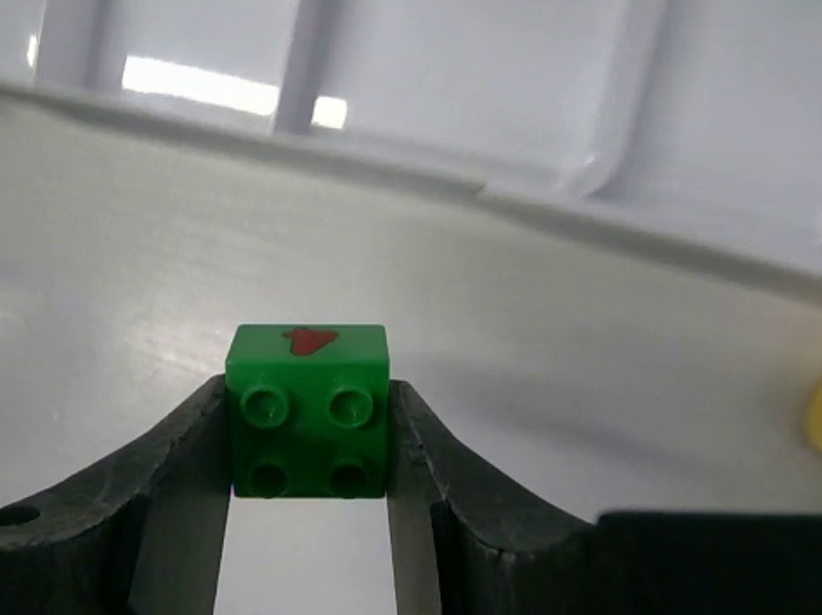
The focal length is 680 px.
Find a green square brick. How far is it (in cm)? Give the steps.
Pixel: (307, 385)
Edge pixels: (307, 326), (307, 496)
Size in pixels = 496 - 326 = 170 px
Actual size ≈ 3.6 cm
Depth = focal length × actual size / size in pixels = 680 × 3.6 / 170 = 14.4 cm
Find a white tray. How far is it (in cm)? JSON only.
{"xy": [326, 25], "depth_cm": 23.4}
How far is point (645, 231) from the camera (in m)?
0.23
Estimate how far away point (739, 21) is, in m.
0.22
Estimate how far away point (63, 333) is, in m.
0.26
